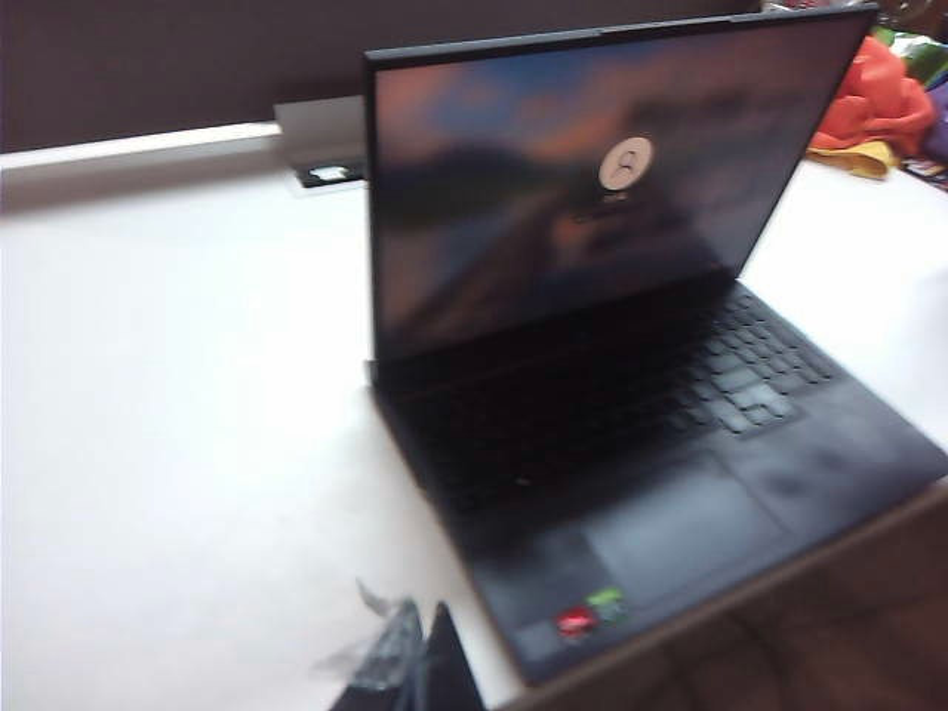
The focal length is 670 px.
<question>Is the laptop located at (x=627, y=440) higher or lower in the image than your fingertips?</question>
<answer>The laptop located at (x=627, y=440) is higher in the image.</answer>
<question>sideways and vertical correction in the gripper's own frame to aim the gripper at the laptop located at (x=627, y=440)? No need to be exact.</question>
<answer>Go 0.10 metres right and 0.20 metres down.</answer>
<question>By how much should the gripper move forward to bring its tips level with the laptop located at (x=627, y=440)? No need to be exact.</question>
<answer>Roughly 0.32 metres ahead of the tips.</answer>
